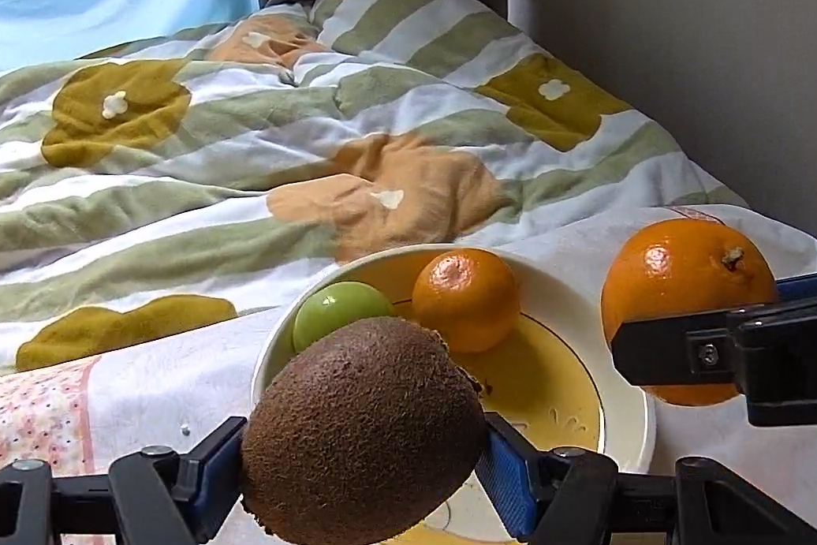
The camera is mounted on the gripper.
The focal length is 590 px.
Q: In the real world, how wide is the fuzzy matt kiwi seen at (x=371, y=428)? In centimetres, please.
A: 5.6 cm
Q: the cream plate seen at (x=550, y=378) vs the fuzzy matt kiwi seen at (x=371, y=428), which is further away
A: the cream plate
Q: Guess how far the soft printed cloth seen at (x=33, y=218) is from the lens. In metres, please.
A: 0.687 m
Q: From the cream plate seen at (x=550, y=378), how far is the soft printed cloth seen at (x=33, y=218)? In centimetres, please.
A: 67.5 cm
